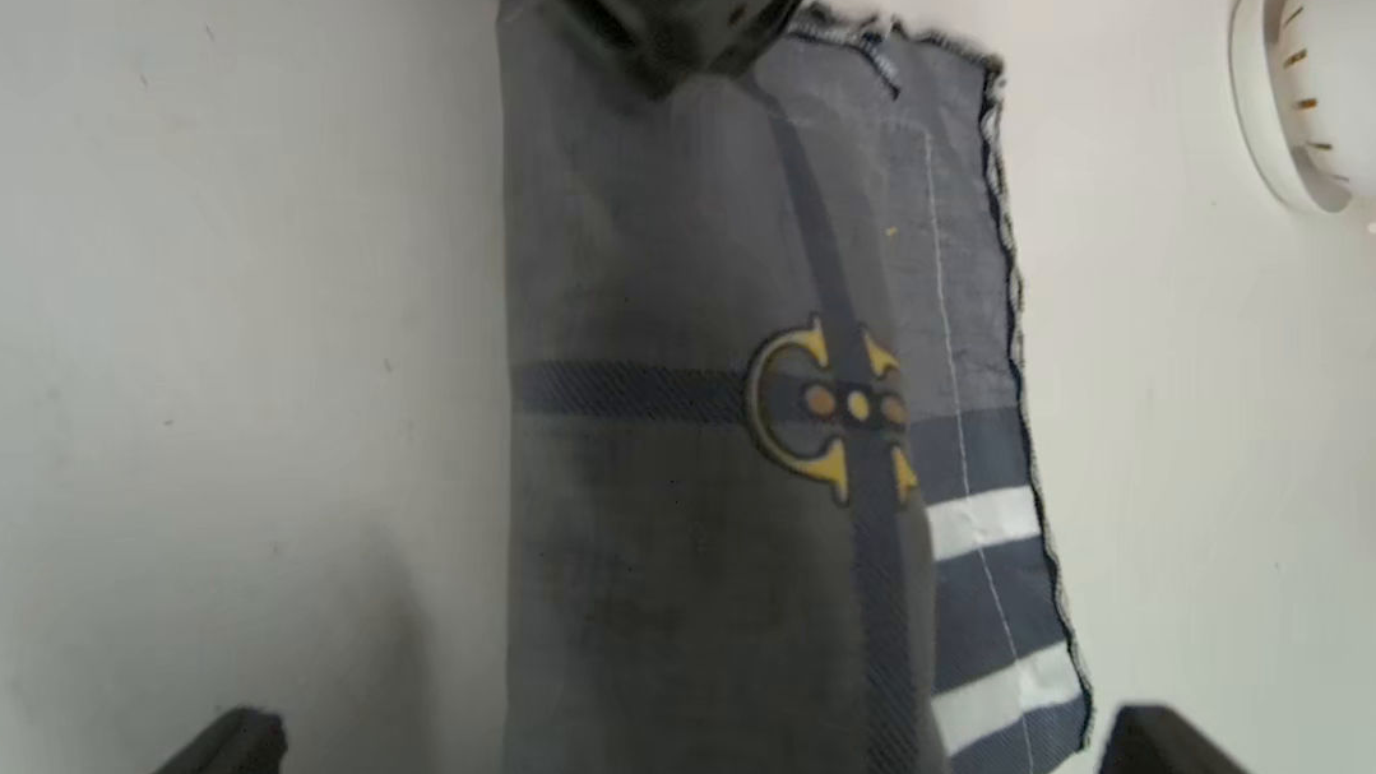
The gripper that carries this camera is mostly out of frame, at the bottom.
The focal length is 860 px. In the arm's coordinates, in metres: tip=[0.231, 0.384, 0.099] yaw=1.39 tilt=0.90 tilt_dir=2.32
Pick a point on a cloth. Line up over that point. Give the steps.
Cloth: at (681, 699)
Going straight down, the gripper lands at: (425, 636)
Offset right in the image ≈ 0.014 m
Offset up in the image ≈ -0.001 m
Image right, in the arm's axes = (cos(yaw), sin(yaw)) = (cos(1.39), sin(1.39)) = (0.180, 0.984)
Image up, in the arm's axes = (-sin(yaw), cos(yaw)) = (-0.984, 0.180)
Move = offset right * image right + offset up * image up = 0.014 * (0.180, 0.984) + (-0.001) * (-0.984, 0.180) = (0.004, 0.014) m
Goal = tip + move = (0.231, 0.384) + (0.004, 0.014) = (0.235, 0.398) m
Distance to move = sqrt(0.004^2 + 0.014^2) = 0.015 m
Already lined up (within 0.02 m)? 0.015 < 0.02, so yes
